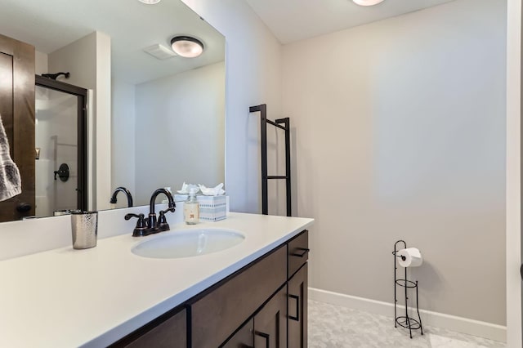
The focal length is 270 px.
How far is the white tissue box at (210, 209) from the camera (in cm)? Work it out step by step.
Edge pixels: (198, 208), (227, 208)
True size ≈ 14.2 cm
Size in the image = 227 - 198 = 29 px
Distance = focal length · true size / size in the image = 270 · 14.2 / 29 = 132.2 cm
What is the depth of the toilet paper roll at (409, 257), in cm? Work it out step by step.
Edge pixels: (396, 257), (422, 257)
True size ≈ 17.2 cm
Size in the image = 422 - 396 = 26 px
Distance = focal length · true size / size in the image = 270 · 17.2 / 26 = 178.6 cm
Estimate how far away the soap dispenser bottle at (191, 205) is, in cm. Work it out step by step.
Edge pixels: (191, 186), (192, 224)
True size ≈ 18.0 cm
Size in the image = √((192 - 191)² + (224 - 186)²) = 38 px
Distance = focal length · true size / size in the image = 270 · 18.0 / 38 = 127.9 cm
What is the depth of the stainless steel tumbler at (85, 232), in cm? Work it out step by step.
Edge pixels: (84, 211), (84, 249)
True size ≈ 11.7 cm
Size in the image = 249 - 211 = 38 px
Distance = focal length · true size / size in the image = 270 · 11.7 / 38 = 83.1 cm
